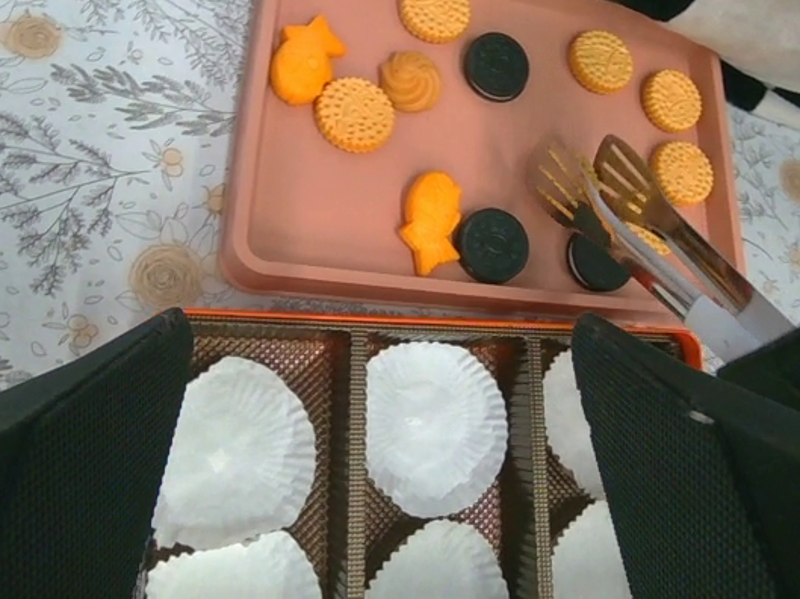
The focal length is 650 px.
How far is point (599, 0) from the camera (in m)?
0.457
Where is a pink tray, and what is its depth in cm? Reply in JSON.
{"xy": [353, 198], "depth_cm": 39.1}
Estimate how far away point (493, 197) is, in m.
0.420
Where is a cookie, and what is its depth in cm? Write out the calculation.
Pixel: (434, 8)
Edge pixels: (398, 8), (471, 8)
Span in the image = 471 - 398 = 73 px
Real span ≈ 5.0 cm
Distance from the camera = focal length * real span / span in the image = 650 * 5.0 / 73 = 44.5 cm
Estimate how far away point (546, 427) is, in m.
0.396
